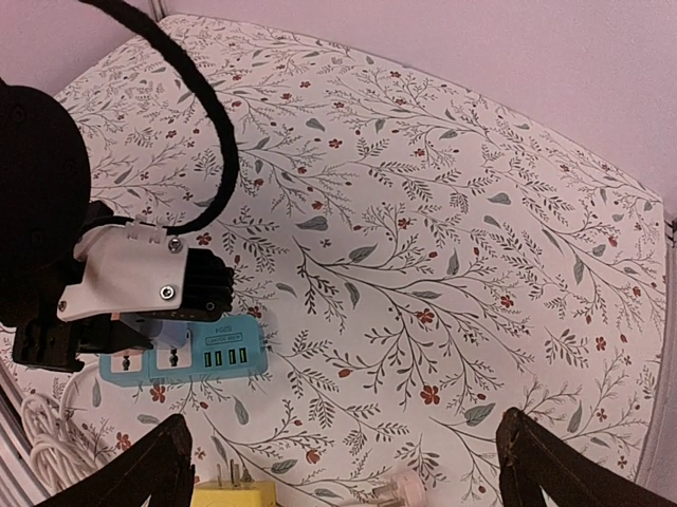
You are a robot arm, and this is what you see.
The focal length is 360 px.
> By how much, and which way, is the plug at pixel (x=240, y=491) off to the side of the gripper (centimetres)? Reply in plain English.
Looks like 7.0 cm to the left.
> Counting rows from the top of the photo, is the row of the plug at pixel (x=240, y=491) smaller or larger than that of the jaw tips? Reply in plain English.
The row number is larger for the plug at pixel (x=240, y=491).
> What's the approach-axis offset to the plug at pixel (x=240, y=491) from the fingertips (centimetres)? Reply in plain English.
I'd say 5.5 cm.
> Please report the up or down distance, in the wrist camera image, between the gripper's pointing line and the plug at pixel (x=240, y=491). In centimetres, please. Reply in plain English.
Should be 15.1 cm down.
